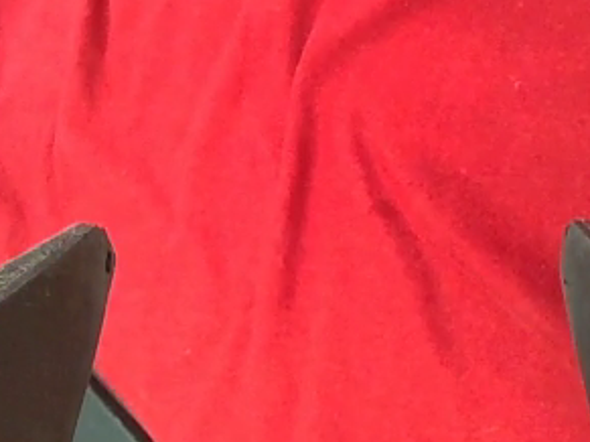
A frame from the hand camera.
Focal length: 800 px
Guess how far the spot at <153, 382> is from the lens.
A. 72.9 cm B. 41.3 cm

B

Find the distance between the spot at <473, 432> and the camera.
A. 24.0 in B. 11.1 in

B

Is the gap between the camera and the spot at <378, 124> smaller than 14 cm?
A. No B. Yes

A

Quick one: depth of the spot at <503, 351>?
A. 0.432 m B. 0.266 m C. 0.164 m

B

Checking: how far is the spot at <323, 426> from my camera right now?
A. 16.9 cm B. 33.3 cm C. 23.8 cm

B

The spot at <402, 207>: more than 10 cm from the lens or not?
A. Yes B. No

A

